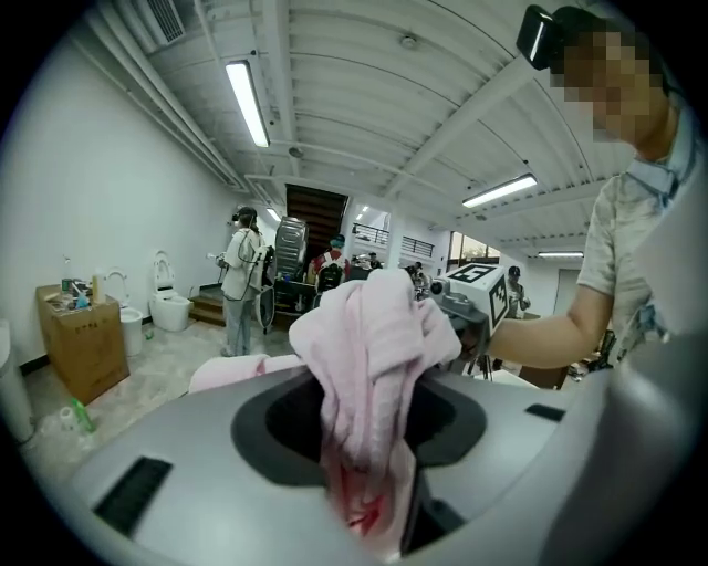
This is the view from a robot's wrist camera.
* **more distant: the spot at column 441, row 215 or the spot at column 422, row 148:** The spot at column 441, row 215
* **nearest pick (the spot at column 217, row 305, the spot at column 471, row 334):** The spot at column 471, row 334
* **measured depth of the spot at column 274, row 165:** 2.52 m
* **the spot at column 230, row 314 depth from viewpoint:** 1.40 m
